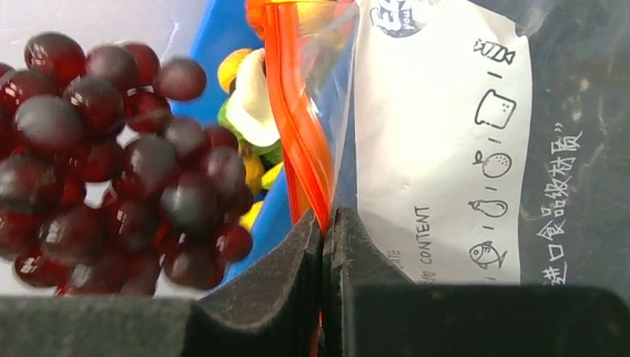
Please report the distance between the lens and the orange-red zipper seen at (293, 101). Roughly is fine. 0.14 m
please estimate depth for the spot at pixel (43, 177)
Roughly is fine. 0.16 m
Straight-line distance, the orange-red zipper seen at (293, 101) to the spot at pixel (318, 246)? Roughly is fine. 0.04 m
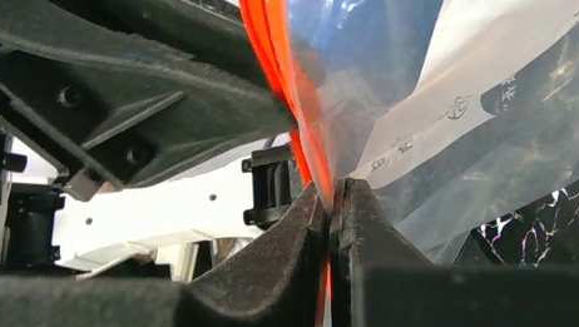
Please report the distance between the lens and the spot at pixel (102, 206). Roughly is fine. 0.51 m
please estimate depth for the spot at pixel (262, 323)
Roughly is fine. 0.05 m
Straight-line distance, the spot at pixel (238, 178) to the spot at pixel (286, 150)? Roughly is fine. 0.05 m
